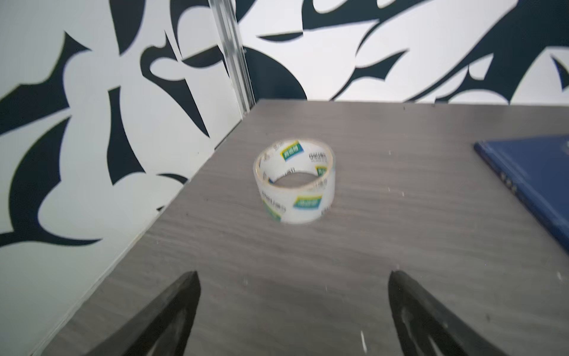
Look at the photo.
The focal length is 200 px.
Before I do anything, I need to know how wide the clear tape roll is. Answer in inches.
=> Roughly 3.1 inches.
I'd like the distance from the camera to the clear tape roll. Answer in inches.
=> Roughly 7.7 inches.
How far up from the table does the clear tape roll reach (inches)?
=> Roughly 1.9 inches.
